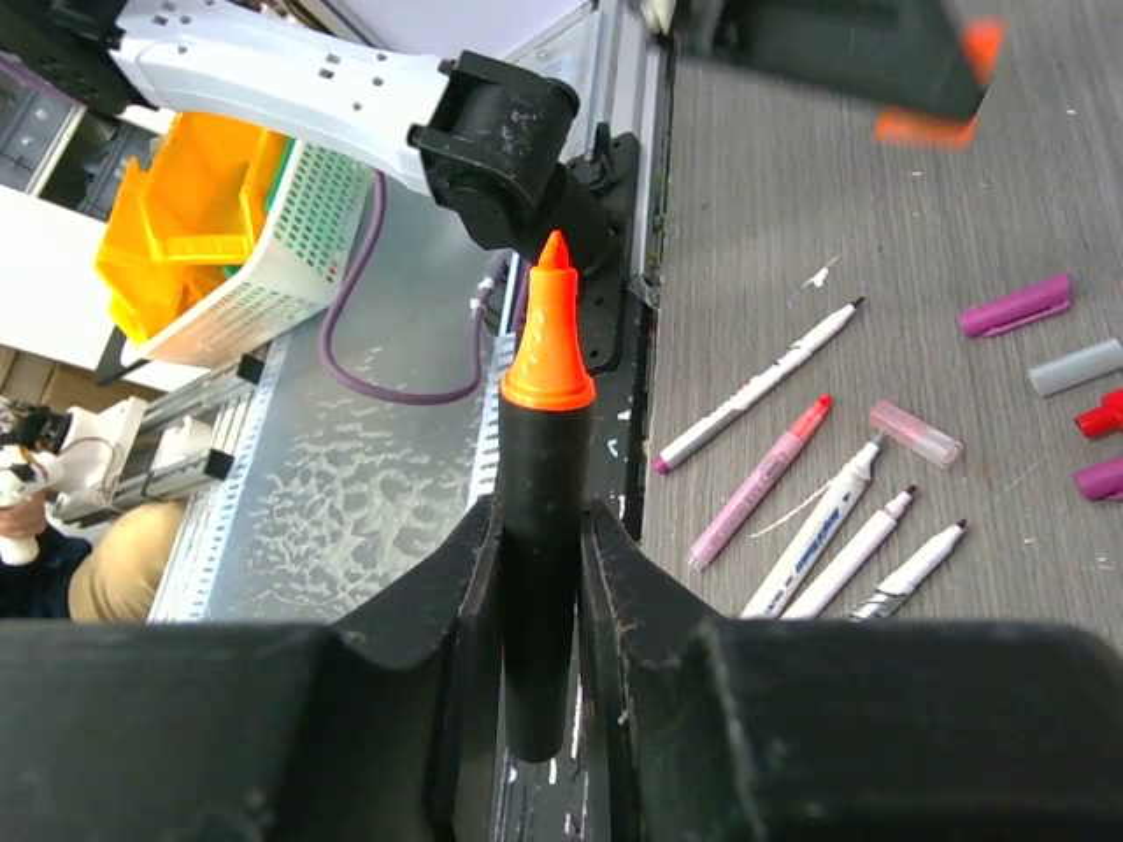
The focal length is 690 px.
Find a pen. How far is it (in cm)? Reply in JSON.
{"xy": [781, 455], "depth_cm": 32.9}
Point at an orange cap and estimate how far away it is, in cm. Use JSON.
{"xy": [548, 378], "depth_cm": 10.7}
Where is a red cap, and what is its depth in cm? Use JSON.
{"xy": [1097, 421], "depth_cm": 25.3}
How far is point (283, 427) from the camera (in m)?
0.686
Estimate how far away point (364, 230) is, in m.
0.744
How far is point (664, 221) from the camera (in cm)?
46.1
